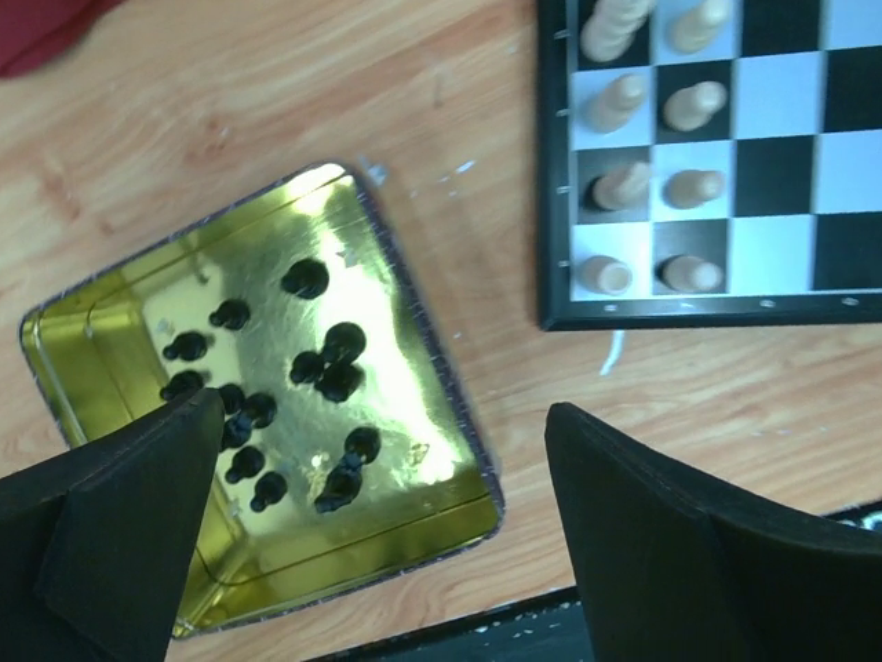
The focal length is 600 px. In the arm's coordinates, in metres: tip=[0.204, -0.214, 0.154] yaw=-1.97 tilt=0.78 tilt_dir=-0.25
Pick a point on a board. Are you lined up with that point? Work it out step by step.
Board: pixel (826, 233)
Spot straight below the gripper: (427, 347)
Gap right in the image ≈ 0.164 m
Gap up in the image ≈ 0.054 m
Image right, in the arm's axes = (cos(yaw), sin(yaw)) = (cos(-1.97), sin(-1.97)) = (-0.389, -0.921)
Image up, in the arm's axes = (-sin(yaw), cos(yaw)) = (0.921, -0.389)
Move = gap right × image right + gap up × image up = 0.164 × (-0.389, -0.921) + 0.054 × (0.921, -0.389) = (-0.014, -0.172) m
New position = tip + move = (0.204, -0.214) + (-0.014, -0.172) = (0.190, -0.386) m
Length of the move = √((-0.014)² + (-0.172)²) = 0.173 m
Lined up (within 0.02 m)? 0.173 ≥ 0.02, so no
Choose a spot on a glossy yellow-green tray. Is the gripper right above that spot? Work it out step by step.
Glossy yellow-green tray: pixel (281, 557)
Spot straight below the gripper: (427, 347)
Gap right in the image ≈ -0.075 m
Gap up in the image ≈ -0.113 m
Image right, in the arm's axes = (cos(yaw), sin(yaw)) = (cos(-1.97), sin(-1.97)) = (-0.389, -0.921)
Image up, in the arm's axes = (-sin(yaw), cos(yaw)) = (0.921, -0.389)
Move = gap right × image right + gap up × image up = -0.075 × (-0.389, -0.921) + (-0.113) × (0.921, -0.389) = (-0.075, 0.113) m
New position = tip + move = (0.204, -0.214) + (-0.075, 0.113) = (0.129, -0.101) m
Length of the move = √((-0.075)² + 0.113²) = 0.136 m
Lined up (within 0.02 m)? 0.136 ≥ 0.02, so no
